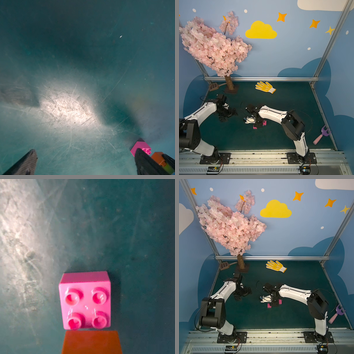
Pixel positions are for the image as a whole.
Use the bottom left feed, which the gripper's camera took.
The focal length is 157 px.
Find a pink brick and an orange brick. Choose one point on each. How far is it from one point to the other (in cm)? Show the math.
Pink brick: at (84, 300), depth: about 9.8 cm
Orange brick: at (90, 346), depth: about 8.1 cm
Difference across the image: about 2.1 cm
Depth difference = 9.8 - 8.1 = 1.7 cm
Total distance = sqrt(difference across the image^2 + depth difference^2) = sqrt(2.1^2 + 1.7^2) = 2.7 cm
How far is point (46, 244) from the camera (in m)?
0.10
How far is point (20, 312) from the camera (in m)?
0.12
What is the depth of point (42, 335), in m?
0.13
